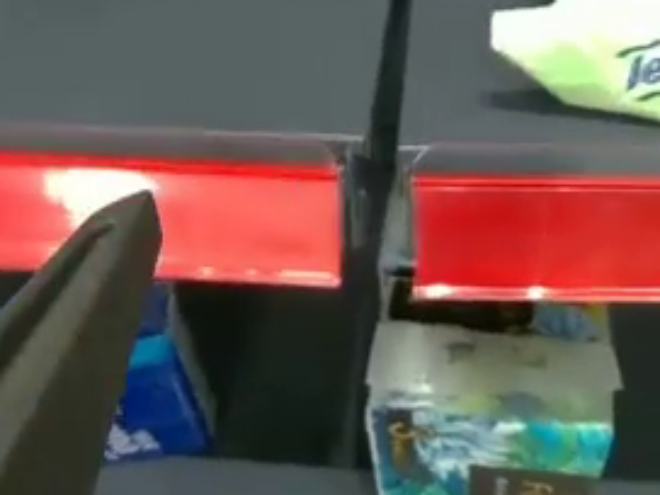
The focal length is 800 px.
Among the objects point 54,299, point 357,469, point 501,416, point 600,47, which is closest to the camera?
point 54,299

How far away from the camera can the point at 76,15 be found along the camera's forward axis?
0.306 m

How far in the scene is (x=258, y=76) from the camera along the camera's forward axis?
10.69 inches

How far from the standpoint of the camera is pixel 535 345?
1.437 ft

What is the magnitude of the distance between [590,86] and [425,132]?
0.170ft

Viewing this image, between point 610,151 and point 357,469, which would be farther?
point 357,469

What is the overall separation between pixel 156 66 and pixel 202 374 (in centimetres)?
39.3

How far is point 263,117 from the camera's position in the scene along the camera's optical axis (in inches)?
10.13

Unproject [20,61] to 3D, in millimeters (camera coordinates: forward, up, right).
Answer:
(289, 66, -109)

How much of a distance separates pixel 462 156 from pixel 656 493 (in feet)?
1.491

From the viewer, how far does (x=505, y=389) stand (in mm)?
427

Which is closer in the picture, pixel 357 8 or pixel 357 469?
pixel 357 8

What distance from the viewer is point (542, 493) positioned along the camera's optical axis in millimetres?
481

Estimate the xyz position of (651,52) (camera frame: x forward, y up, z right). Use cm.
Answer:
(22.0, 5.6, 9.2)

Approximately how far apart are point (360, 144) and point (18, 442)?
17.9 centimetres

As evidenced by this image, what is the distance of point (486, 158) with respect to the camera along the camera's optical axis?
0.788ft

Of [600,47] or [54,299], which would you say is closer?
[54,299]

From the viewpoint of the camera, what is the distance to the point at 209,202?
0.829 ft

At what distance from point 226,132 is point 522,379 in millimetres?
248

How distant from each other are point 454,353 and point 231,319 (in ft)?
1.048

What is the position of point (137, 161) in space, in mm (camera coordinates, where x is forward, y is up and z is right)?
(259, 27, -61)

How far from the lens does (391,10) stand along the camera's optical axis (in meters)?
0.298

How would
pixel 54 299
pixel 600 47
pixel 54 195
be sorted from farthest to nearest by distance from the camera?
1. pixel 54 195
2. pixel 600 47
3. pixel 54 299
